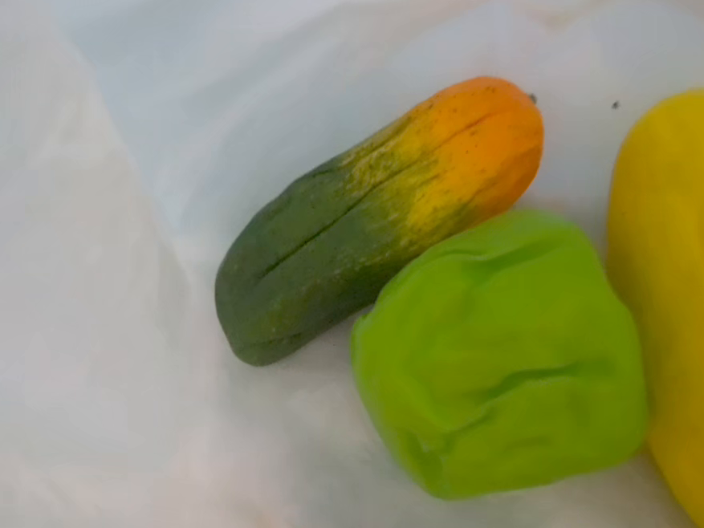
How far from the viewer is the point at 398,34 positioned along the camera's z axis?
0.269 meters

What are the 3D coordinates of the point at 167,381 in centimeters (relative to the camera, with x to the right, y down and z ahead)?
(-7.4, 4.5, 20.7)

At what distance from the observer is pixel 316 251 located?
0.579 feet

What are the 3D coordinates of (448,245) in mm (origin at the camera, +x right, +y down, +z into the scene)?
(26, -4, 156)

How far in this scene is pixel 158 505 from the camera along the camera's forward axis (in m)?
0.186

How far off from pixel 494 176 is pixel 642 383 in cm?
6.7

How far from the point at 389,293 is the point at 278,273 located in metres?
0.043

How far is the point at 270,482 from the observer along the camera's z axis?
7.22 inches

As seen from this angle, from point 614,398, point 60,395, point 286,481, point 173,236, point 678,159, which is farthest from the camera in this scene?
point 173,236

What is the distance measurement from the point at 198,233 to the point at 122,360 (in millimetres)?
62

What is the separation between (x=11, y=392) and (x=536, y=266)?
21.2 centimetres

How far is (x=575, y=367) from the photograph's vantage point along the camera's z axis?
0.136 meters

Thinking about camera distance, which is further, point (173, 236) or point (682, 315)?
point (173, 236)

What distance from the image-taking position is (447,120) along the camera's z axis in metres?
0.178

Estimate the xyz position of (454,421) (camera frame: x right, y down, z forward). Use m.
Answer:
(0.025, 0.037, 0.137)

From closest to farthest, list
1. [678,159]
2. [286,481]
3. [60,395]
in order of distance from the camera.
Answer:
[678,159]
[286,481]
[60,395]

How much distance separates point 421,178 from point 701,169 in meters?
0.071

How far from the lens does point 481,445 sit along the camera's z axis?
0.137m

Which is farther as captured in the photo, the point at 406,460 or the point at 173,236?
the point at 173,236

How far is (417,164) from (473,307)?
0.055 m

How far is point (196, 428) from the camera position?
0.643 feet

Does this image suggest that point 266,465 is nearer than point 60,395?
Yes

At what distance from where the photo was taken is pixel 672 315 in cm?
15.4
